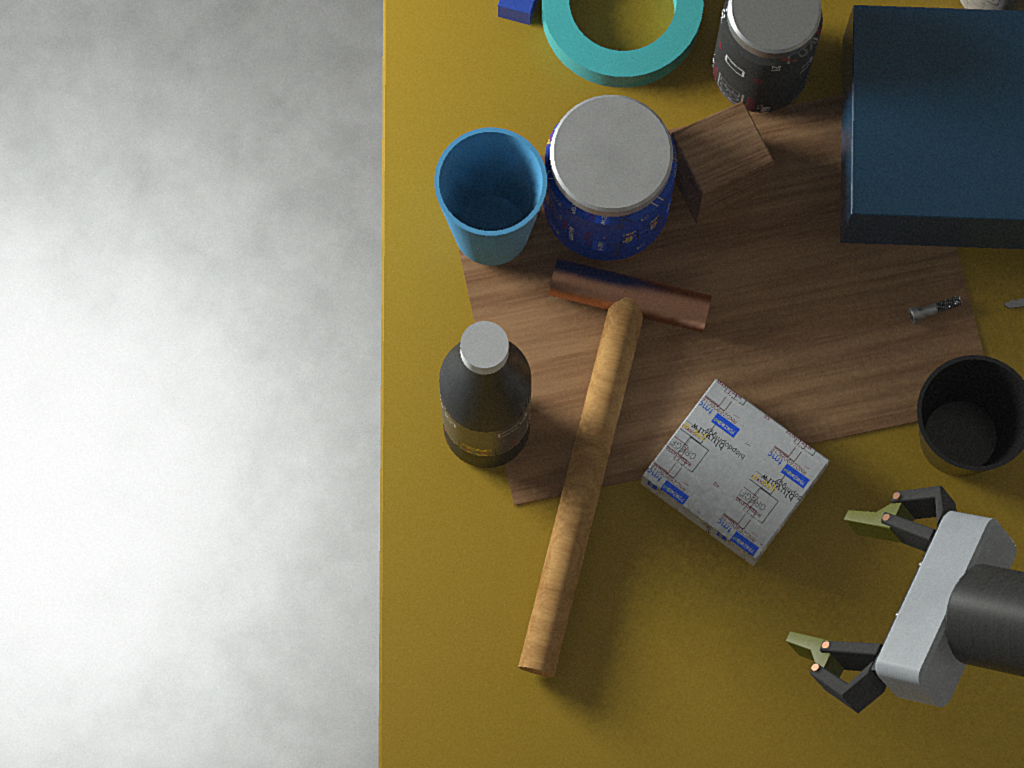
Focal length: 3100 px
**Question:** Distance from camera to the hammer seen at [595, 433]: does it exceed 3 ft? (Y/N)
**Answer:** Y.

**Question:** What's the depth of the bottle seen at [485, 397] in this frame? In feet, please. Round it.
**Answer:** 6 ft.

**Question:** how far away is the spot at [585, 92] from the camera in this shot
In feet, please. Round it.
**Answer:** 7 ft.

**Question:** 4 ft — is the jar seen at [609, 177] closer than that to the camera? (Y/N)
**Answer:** N.

